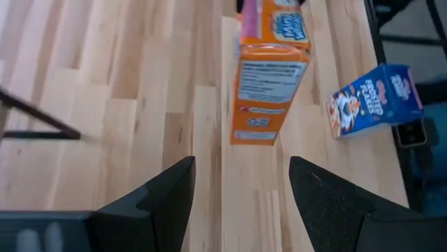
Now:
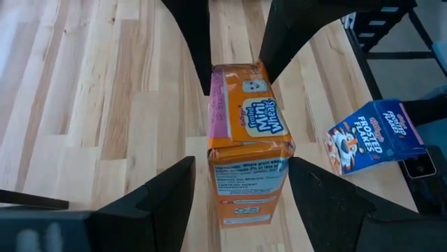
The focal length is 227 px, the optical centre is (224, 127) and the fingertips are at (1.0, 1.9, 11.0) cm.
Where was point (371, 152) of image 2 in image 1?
[372, 114]
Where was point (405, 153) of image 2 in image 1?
[404, 116]
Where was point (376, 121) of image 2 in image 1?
[383, 84]
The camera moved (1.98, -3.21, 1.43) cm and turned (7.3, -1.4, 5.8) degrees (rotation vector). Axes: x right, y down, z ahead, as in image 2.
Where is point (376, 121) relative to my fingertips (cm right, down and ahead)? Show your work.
Match in image 1: (383, 84)
Lens distortion: small
Without the rotation = (383, 84) rotated by (-7.3, 1.4, -5.8) degrees = (384, 97)
Parallax in y = 97 - 121 = -24 px
Pixels from centre = 97 - 127 = -30 px
Depth = (focal length * move down - pixels from centre * move ahead) / parallax = (227 * (-3.21) - (-30) * 1.43) / (-24) = (-728.67 - (-42.9)) / (-24) = -685.77 / (-24) = 28.6 cm
Right of the camera: about 19.4 cm
Down from the camera: about -0.8 cm
From the fingertips = (right, down, depth) - fingertips = (19.4, -0.8, 28.6) - (1.0, 1.9, 11.0) = (18.4, -2.7, 17.6) cm
Is that point where the fingertips would close? no
